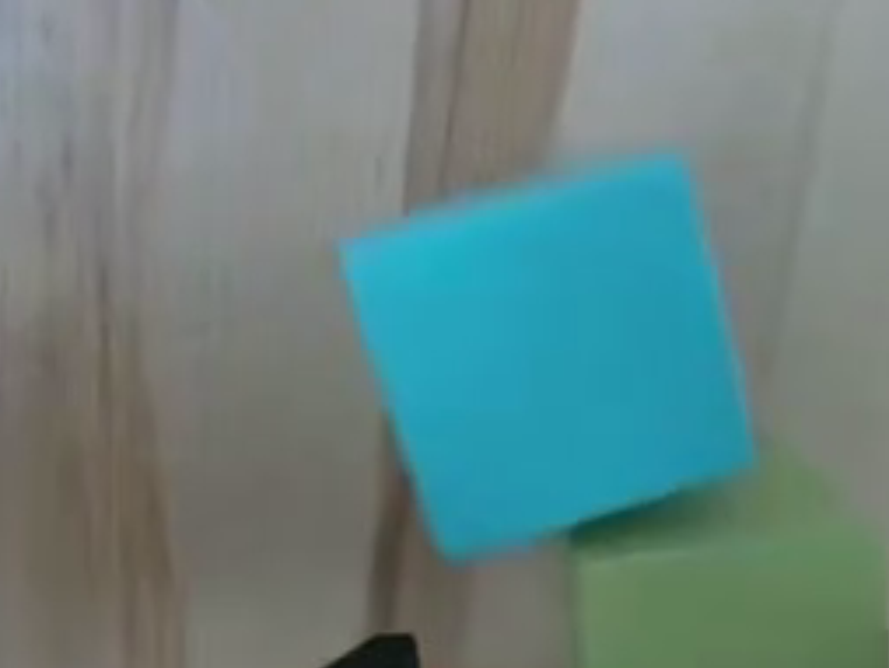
In the image, the green block @ [729, 585] is, relative to the light blue cube @ [533, 295], on the right.
In this shot, the vertical image direction of the green block @ [729, 585] with respect to the light blue cube @ [533, 295] is down.
